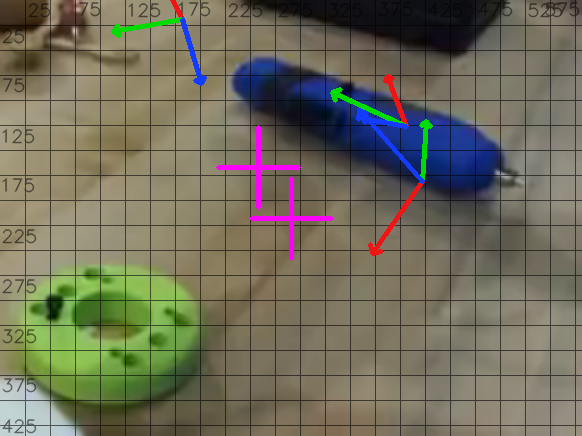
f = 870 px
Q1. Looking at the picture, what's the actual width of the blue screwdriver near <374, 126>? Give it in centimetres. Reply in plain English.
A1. Probably around 4.4 cm.

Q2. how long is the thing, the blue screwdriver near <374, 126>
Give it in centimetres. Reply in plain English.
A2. Somewhere around 21.2 cm.

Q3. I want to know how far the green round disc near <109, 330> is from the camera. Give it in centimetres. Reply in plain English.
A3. Approximately 43.7 cm.

